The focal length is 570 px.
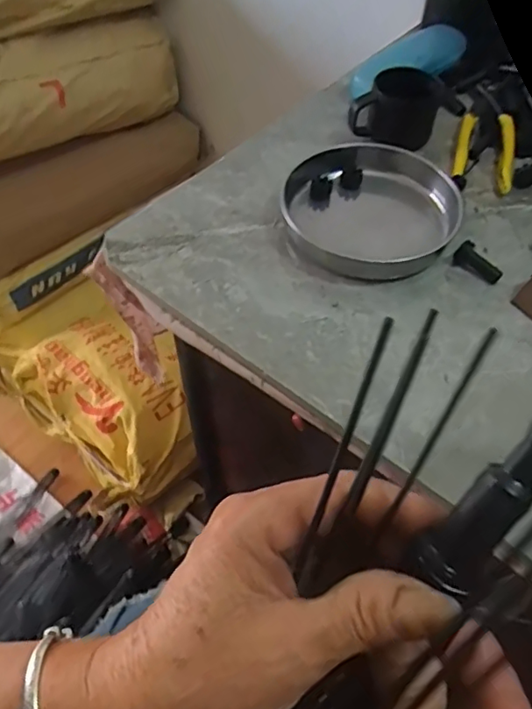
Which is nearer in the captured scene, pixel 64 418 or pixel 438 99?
pixel 438 99

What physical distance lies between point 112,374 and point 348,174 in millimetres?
678

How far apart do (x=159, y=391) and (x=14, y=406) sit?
0.500 m

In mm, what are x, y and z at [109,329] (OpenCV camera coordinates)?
(-301, -47, 1094)

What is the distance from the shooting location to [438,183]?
0.463m

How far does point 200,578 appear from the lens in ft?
0.623

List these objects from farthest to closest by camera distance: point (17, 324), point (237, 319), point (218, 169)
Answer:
point (17, 324)
point (218, 169)
point (237, 319)

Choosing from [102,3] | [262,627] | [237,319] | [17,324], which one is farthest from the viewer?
[17,324]

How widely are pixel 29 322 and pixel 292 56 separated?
1123 mm

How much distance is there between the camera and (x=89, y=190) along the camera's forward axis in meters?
1.145

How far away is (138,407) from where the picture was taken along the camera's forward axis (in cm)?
102.4

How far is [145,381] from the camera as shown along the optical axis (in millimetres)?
1030

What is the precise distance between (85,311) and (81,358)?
0.208m

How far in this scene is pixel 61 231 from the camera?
114.9 centimetres

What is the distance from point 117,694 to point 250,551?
0.062 meters

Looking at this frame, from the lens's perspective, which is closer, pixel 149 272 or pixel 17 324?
pixel 149 272

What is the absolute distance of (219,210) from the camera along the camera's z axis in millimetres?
487

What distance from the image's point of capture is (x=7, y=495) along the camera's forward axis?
1.160 metres

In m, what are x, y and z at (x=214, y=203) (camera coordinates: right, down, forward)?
(-0.045, -0.130, 0.491)

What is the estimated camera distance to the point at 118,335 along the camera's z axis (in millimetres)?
1089

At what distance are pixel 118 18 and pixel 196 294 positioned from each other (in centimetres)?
90.5

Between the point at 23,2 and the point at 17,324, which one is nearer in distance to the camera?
the point at 23,2

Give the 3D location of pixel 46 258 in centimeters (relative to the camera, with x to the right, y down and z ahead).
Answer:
(-44.3, -19.3, 115.5)
